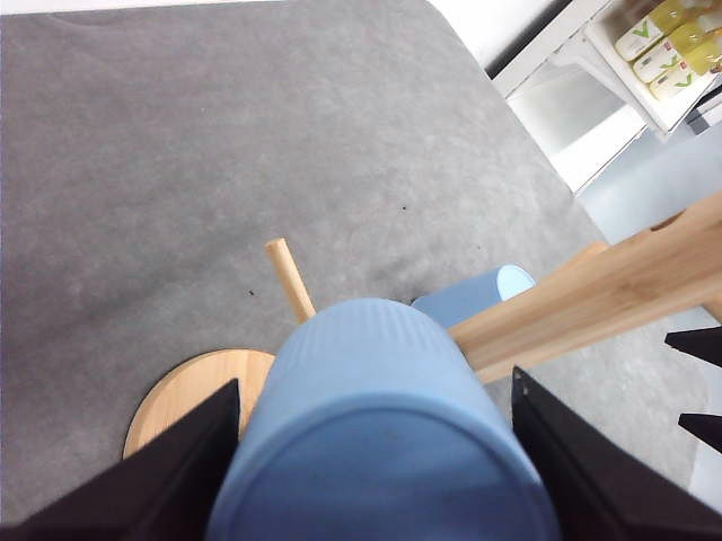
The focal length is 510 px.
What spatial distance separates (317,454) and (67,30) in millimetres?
484

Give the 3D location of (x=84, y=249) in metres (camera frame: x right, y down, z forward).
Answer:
(-0.202, -0.014, 0.358)

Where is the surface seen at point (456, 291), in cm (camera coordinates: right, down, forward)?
(7.5, 2.0, 47.5)

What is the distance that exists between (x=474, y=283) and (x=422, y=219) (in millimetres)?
143

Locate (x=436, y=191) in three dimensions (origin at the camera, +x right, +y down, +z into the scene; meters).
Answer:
(0.073, -0.096, 0.621)

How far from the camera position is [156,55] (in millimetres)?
468

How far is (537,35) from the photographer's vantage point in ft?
4.143

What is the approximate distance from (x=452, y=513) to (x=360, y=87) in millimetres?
606

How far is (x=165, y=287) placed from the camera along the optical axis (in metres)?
0.379

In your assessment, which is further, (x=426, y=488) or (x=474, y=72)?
(x=474, y=72)

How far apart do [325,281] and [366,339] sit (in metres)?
0.366

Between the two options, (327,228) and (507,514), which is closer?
(507,514)

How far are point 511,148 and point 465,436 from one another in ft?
2.458

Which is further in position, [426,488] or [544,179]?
[544,179]

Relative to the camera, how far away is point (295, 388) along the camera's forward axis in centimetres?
8.8

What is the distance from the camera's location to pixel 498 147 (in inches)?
29.60

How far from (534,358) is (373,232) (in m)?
0.357

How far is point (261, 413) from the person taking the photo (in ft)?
0.291

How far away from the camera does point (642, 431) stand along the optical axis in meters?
0.645

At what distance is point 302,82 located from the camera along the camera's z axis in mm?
567

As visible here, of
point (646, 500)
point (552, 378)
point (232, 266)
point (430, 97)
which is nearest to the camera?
point (646, 500)

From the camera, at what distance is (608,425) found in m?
0.610

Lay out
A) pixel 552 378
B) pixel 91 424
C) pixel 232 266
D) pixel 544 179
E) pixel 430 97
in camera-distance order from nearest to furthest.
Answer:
pixel 91 424, pixel 232 266, pixel 552 378, pixel 430 97, pixel 544 179
